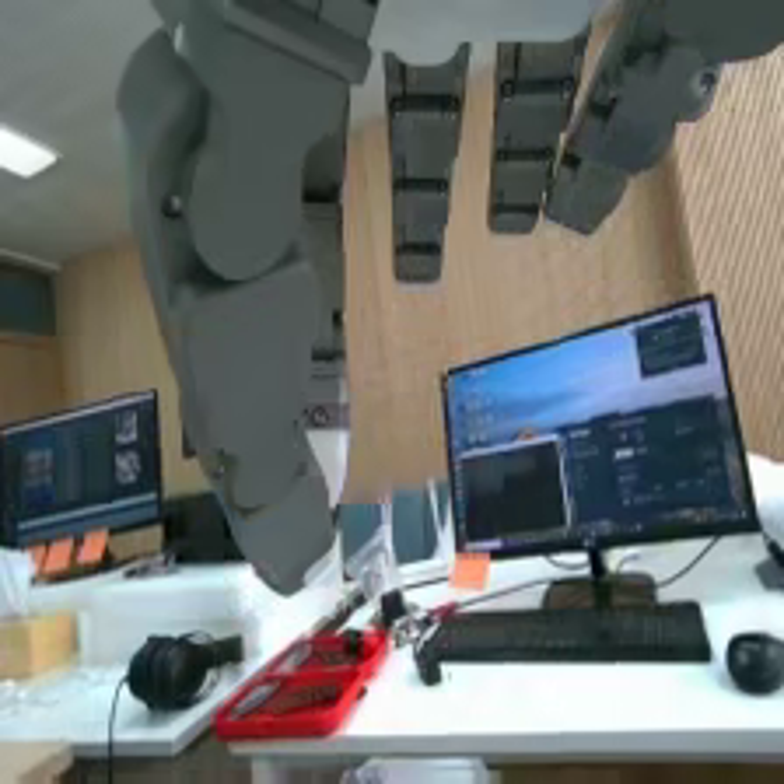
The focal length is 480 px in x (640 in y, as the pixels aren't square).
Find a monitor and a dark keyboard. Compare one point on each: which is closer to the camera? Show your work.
Monitor: at (628, 432), depth ≈ 90.3 cm
Dark keyboard: at (663, 631), depth ≈ 70.9 cm
Comparison: 70.9 < 90.3
Closer: dark keyboard
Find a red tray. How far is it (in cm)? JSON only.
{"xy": [313, 684], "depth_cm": 78.2}
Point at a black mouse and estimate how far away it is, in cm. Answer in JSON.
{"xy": [754, 659], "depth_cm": 56.8}
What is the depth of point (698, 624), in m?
0.702
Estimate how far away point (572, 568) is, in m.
1.123
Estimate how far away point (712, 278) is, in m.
2.156
